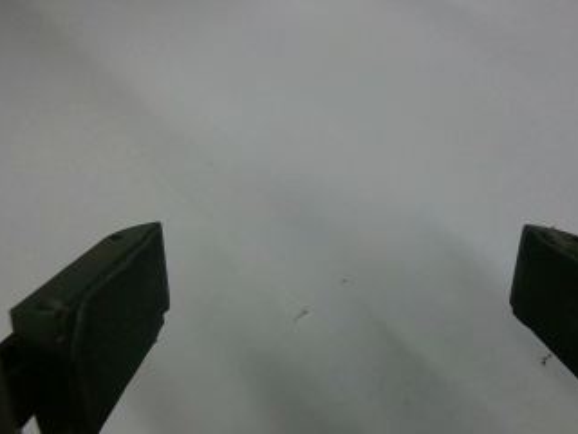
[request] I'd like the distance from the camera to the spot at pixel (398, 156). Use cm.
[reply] 16.3 centimeters
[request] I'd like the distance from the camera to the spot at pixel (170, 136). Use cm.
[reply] 17.2 centimeters
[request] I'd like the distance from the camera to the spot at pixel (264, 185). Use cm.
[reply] 15.8 centimeters
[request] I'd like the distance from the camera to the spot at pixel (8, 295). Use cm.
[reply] 13.8 centimeters
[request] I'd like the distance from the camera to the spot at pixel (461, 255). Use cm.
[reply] 14.0 centimeters
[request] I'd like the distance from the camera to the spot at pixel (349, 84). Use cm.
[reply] 18.5 centimeters
